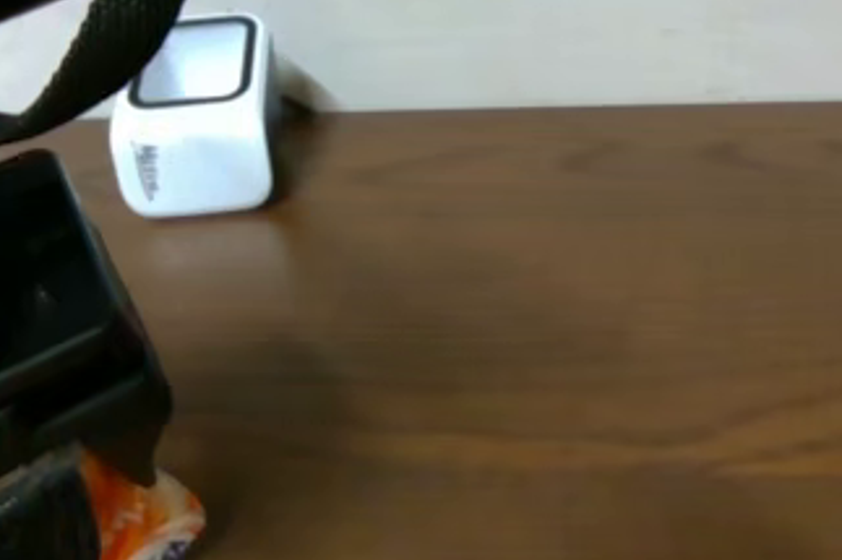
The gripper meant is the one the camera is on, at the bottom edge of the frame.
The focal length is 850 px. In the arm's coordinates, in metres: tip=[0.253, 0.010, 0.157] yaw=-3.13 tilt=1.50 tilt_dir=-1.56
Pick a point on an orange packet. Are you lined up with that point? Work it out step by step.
Orange packet: pixel (134, 540)
Going straight down, the gripper lands: below the picture
Error right in the picture ≈ -0.120 m
Error up in the picture ≈ 0.106 m
Picture right, in the arm's axes = (cos(yaw), sin(yaw)) = (cos(-3.13), sin(-3.13)) = (-1.000, -0.012)
Picture up, in the arm's axes = (-sin(yaw), cos(yaw)) = (0.012, -1.000)
Move = error right * picture right + error up * picture up = -0.120 * (-1.000, -0.012) + 0.106 * (0.012, -1.000) = (0.121, -0.105) m
Target = tip + move = (0.253, 0.010) + (0.121, -0.105) = (0.374, -0.095) m
Length of the move = sqrt(0.121^2 + (-0.105)^2) = 0.160 m
Lined up (within 0.02 m)? 0.160 >= 0.02, so no
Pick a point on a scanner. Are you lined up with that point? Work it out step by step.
Scanner: pixel (196, 121)
Going straight down, the gripper lands: below the picture
Error right in the picture ≈ -0.180 m
Error up in the picture ≈ 0.366 m
Picture right, in the arm's axes = (cos(yaw), sin(yaw)) = (cos(-3.13), sin(-3.13)) = (-1.000, -0.012)
Picture up, in the arm's axes = (-sin(yaw), cos(yaw)) = (0.012, -1.000)
Move = error right * picture right + error up * picture up = -0.180 * (-1.000, -0.012) + 0.366 * (0.012, -1.000) = (0.184, -0.364) m
Target = tip + move = (0.253, 0.010) + (0.184, -0.364) = (0.437, -0.354) m
Length of the move = sqrt(0.184^2 + (-0.364)^2) = 0.408 m
Lined up (within 0.02 m)? 0.408 >= 0.02, so no
